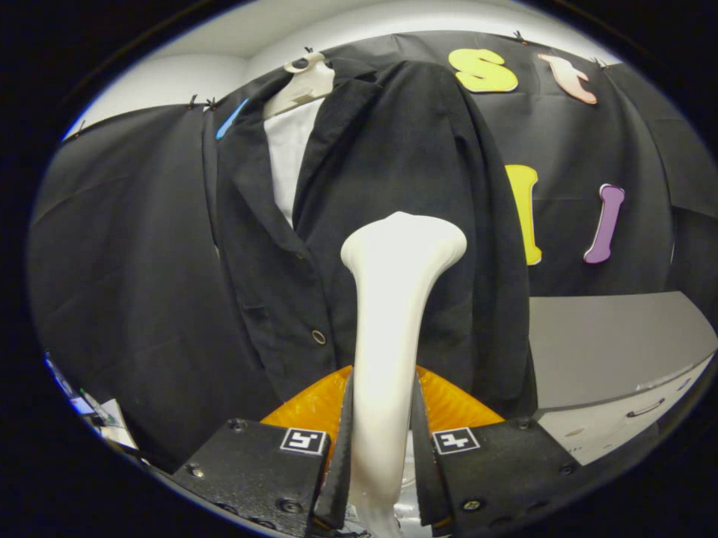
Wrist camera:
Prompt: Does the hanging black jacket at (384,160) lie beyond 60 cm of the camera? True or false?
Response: false

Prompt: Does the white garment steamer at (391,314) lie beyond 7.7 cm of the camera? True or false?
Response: true

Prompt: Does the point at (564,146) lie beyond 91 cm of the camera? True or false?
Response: false

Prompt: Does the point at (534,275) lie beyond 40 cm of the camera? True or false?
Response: true

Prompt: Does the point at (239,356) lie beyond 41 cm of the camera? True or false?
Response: true

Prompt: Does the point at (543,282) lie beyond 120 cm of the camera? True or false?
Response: false

